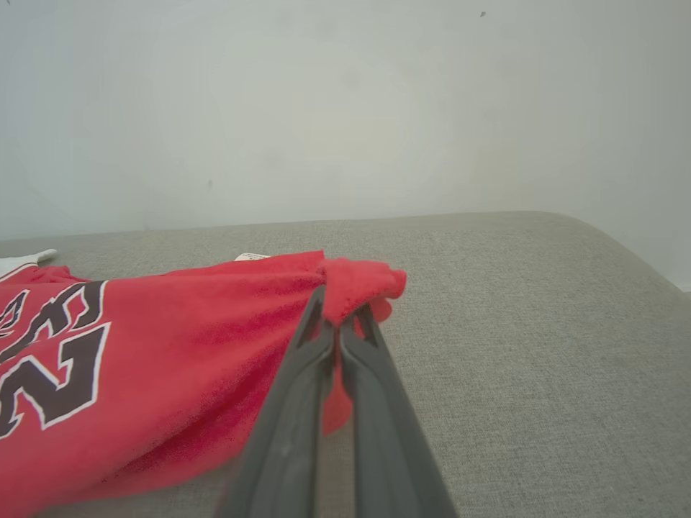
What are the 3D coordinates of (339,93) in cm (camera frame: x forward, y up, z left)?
(47.1, 22.1, 0.8)

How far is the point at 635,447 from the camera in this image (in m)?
0.182

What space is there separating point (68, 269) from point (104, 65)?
0.280 m

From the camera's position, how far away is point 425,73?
46.2 centimetres

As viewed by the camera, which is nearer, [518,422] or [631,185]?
[518,422]

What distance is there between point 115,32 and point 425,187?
45.6 cm

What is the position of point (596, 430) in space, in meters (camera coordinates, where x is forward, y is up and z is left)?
(0.190, -0.095, -0.139)

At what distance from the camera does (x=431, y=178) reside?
53.9 centimetres

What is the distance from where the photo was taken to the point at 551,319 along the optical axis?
0.260m

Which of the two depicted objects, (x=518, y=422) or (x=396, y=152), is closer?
(x=518, y=422)

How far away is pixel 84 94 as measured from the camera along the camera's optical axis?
45.5 cm

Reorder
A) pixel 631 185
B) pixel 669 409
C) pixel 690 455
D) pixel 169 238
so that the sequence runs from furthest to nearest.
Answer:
pixel 631 185 → pixel 169 238 → pixel 669 409 → pixel 690 455

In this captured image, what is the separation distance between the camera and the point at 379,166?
1.728 feet

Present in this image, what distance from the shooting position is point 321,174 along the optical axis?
0.529 m

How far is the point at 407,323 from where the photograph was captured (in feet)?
0.840

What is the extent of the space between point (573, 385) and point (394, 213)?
39.0 cm

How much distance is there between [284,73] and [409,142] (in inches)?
7.64

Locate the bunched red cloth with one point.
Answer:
(360, 283)
